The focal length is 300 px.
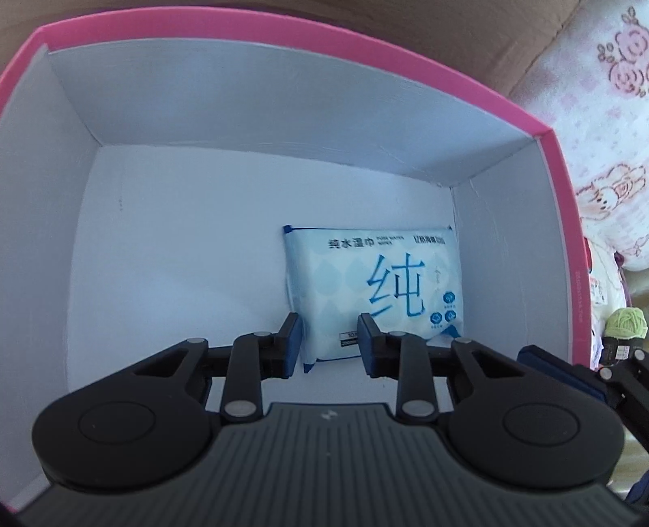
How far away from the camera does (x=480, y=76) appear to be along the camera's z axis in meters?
0.147

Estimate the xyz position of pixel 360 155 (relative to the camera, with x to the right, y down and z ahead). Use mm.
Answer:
(22, -63, 196)

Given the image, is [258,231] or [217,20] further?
[258,231]

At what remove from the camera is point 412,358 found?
0.283ft

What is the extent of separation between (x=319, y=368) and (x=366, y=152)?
0.140 meters

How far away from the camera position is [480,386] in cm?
6.3

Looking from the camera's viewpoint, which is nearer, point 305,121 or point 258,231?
point 305,121

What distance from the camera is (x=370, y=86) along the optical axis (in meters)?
0.128

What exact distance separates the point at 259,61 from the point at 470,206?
18.2 centimetres

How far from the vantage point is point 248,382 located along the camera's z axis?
7.1cm

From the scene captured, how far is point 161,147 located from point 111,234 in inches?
2.55

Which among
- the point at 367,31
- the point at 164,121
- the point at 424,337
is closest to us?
the point at 367,31

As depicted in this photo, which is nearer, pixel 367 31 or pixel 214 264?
pixel 367 31

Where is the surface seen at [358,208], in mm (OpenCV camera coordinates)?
(21, -28, 204)

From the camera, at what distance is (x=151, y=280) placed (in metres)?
0.154

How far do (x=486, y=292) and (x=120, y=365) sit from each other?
243 mm

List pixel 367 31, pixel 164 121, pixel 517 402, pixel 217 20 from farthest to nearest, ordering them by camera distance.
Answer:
pixel 164 121 > pixel 367 31 > pixel 217 20 > pixel 517 402

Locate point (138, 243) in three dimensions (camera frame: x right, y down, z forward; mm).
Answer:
(-112, -4, 155)

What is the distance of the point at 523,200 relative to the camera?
0.167 m

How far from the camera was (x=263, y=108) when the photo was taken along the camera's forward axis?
0.474ft

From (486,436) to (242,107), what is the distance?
16.6 centimetres

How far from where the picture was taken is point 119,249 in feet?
0.493

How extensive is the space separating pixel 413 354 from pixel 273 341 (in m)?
0.054
